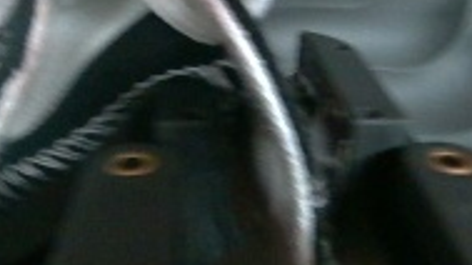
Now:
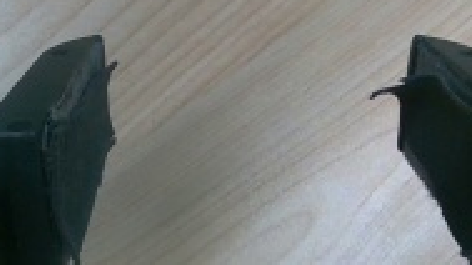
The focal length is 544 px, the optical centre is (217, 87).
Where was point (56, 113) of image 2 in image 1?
on the gripper
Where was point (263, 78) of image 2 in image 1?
out of view
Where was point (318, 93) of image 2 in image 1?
out of view
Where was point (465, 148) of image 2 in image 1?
on the gripper
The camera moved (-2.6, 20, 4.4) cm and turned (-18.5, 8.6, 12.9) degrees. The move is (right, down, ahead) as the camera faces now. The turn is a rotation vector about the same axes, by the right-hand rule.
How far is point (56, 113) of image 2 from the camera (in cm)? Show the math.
Same point in image 1: it moves with the camera, so can't triangulate
Estimated depth ≈ 8.1 cm
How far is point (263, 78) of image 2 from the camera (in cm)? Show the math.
Same point in image 1: out of view, so can't triangulate
Estimated depth ≈ 16.8 cm
